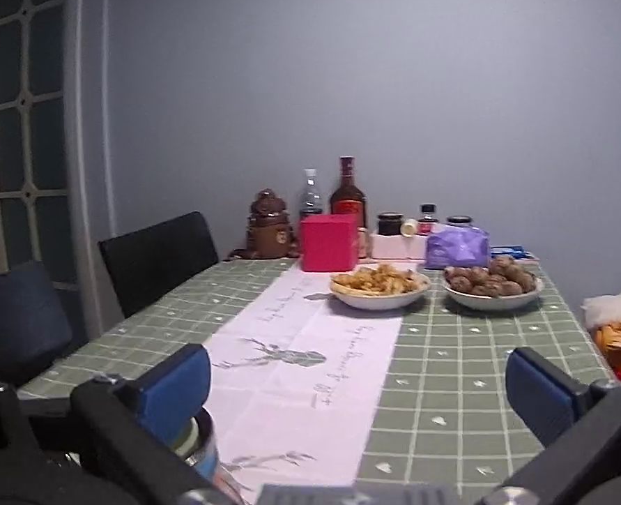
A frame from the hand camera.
Please report the distance between the lens and the spot at pixel (322, 188). Report lengths in feet. Say it as you would aloud. Five feet.
In terms of distance from the camera, does the spot at pixel (32, 128) exceed the spot at pixel (506, 17)? Yes.
Can you tell me which is farther away, the spot at pixel (61, 232) or the spot at pixel (139, 83)? The spot at pixel (61, 232).
Using depth, how far is the spot at pixel (61, 232) from the spot at pixel (111, 2) in feet? Say it as you would aloud. Three feet.
